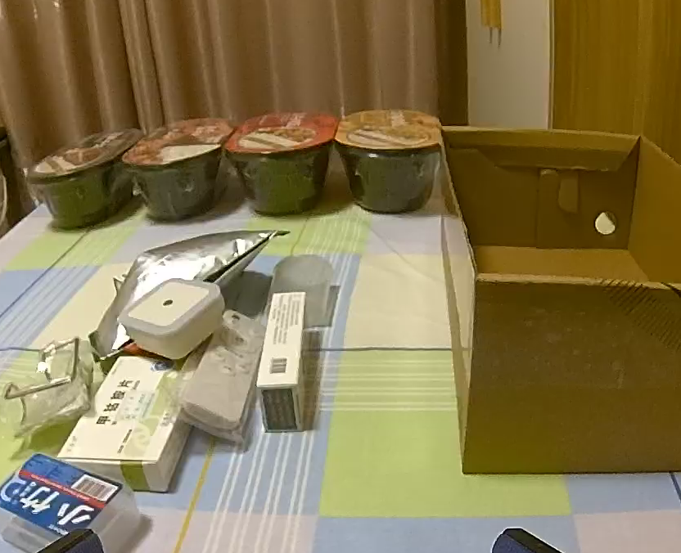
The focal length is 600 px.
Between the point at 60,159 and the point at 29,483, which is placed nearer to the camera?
the point at 29,483

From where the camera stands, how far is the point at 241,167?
0.706 metres

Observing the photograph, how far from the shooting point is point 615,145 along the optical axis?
0.558m

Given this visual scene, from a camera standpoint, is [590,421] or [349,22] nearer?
[590,421]

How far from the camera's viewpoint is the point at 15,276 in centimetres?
64.6

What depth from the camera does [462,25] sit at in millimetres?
1552

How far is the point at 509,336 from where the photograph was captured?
0.301 metres

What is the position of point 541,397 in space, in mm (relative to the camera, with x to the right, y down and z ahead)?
(109, 62, 314)

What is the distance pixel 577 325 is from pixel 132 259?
1.668ft

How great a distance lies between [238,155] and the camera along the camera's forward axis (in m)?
0.693

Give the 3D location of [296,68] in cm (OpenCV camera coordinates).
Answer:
(-11.1, -58.2, 163.4)

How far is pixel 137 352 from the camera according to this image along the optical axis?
1.455 feet

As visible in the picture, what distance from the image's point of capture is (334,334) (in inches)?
19.42

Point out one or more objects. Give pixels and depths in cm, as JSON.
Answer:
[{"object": "silver foil pouch", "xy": [196, 259], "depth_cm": 50.2}, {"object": "white-green medicine box", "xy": [131, 431], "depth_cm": 35.7}, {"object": "blue label", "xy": [61, 505], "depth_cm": 29.0}, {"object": "open cardboard box", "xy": [622, 345], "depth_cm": 29.4}, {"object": "hex key", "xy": [49, 394], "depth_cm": 37.6}, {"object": "narrow white carton", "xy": [286, 361], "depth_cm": 39.5}]

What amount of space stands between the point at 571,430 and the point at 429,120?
0.538m

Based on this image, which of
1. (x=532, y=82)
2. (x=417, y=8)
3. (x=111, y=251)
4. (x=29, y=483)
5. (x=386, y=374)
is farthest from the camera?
(x=417, y=8)

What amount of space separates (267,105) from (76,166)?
1048 millimetres
